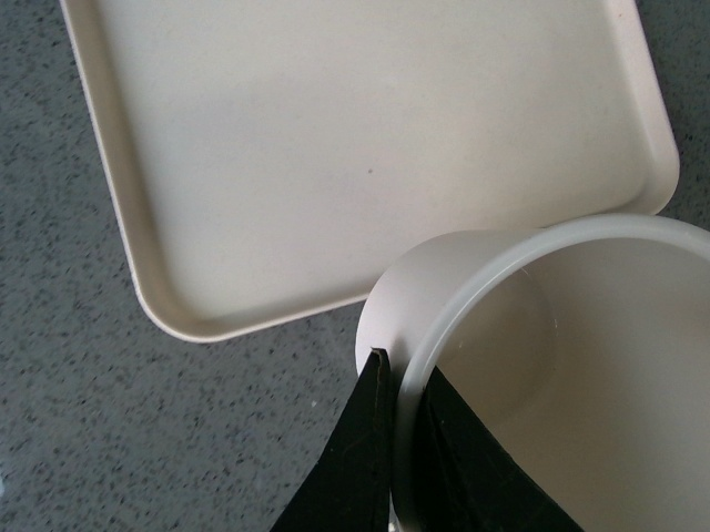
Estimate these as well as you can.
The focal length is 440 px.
What depth would a depth sensor at the camera report for the spot at pixel (548,129)? A rough figure will do. -> I'd say 24 cm.
Which one is more distant from the lens: the spot at pixel (606,87) or the spot at pixel (629,499)? -> the spot at pixel (606,87)
Determine whether the spot at pixel (631,367) is positioned at a distance of less than 20 cm from the camera. -> Yes.
Give me the depth of the spot at pixel (153,477). A rough figure will do. -> 21 cm from the camera.
The spot at pixel (60,493) to the spot at pixel (142,34), how far? A rough figure will do. -> Just about 23 cm.
Where along the depth axis is the spot at pixel (142,34), counting from the camera? A rough figure will do. -> Roughly 22 cm from the viewpoint.
What's the depth of the spot at pixel (60,493) in this frame? A rough figure will do. -> The spot at pixel (60,493) sits about 20 cm away.
Now find how far the spot at pixel (606,87) is from the spot at pixel (548,129). A rough figure will do. -> 4 cm
